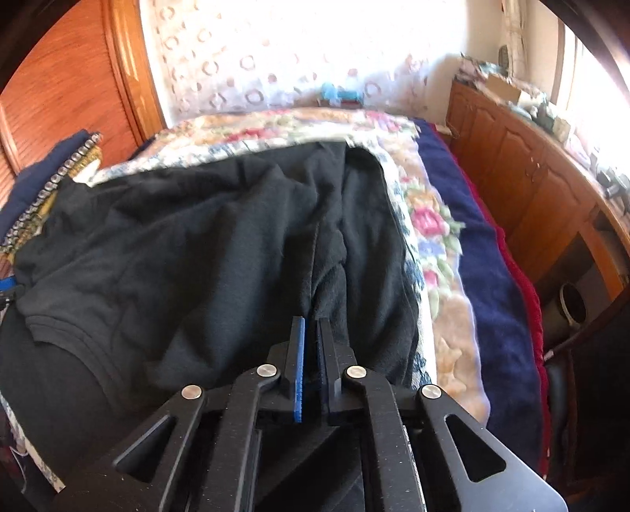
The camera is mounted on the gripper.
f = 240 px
**Give the pixel coordinates of a floral bedspread.**
(307, 126)

**Which sits closer to the camera, point (236, 67) or point (454, 271), in this frame? Answer in a sentence.**
Point (454, 271) is closest.

**Does the photo show a black garment? Write 1 for yes and 0 for no.**
1

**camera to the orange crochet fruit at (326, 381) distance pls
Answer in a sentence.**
This image doesn't seem to have an orange crochet fruit in it.

